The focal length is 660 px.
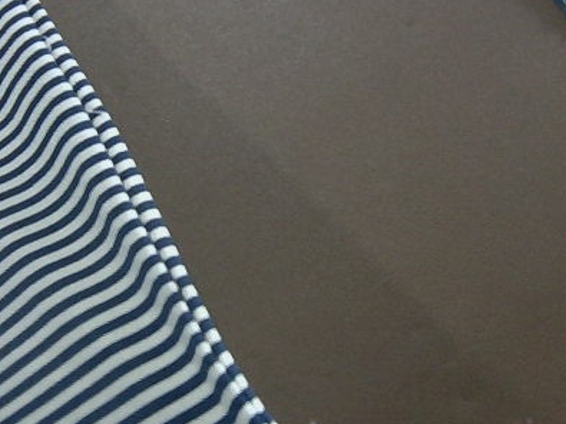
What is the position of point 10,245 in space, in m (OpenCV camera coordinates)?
(-0.083, 0.010, 0.199)

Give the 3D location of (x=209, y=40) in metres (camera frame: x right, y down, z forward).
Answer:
(-0.025, -0.060, 0.228)

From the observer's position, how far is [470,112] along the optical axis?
212 millimetres

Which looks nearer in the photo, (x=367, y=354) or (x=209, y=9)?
(x=367, y=354)

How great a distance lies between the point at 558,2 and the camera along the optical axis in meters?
0.217

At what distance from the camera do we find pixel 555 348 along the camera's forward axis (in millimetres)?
195

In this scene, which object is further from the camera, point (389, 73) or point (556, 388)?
point (389, 73)

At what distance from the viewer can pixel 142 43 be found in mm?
230

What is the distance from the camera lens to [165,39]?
230 millimetres

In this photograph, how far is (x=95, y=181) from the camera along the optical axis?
0.654 ft

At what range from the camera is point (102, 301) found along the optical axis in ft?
0.627

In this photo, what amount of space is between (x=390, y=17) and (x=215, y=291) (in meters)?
0.108

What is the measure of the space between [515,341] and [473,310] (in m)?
0.014

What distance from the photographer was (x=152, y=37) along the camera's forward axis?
231 mm

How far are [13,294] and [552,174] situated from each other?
16.6 centimetres

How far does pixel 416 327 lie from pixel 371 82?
3.12 inches

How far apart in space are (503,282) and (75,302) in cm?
12.5

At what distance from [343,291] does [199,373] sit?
5.2cm

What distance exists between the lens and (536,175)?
20.6 centimetres

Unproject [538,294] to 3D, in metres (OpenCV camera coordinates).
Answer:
(0.074, 0.024, 0.199)

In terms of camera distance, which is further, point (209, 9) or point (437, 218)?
point (209, 9)
